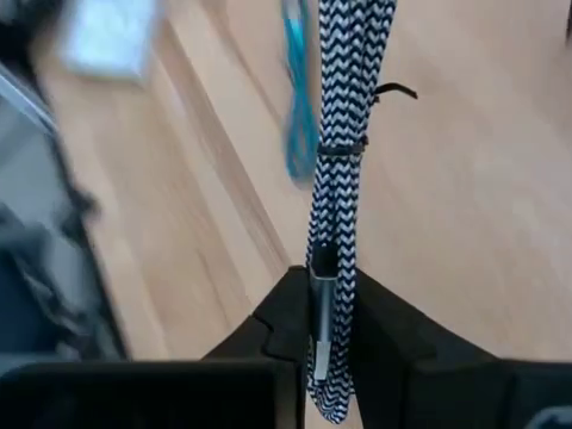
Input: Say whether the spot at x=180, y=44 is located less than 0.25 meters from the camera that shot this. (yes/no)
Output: no
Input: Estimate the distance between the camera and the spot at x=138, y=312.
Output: approx. 0.355 meters
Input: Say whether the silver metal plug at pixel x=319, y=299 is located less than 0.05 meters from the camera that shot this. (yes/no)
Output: no
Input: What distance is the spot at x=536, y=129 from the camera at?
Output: approx. 0.233 meters
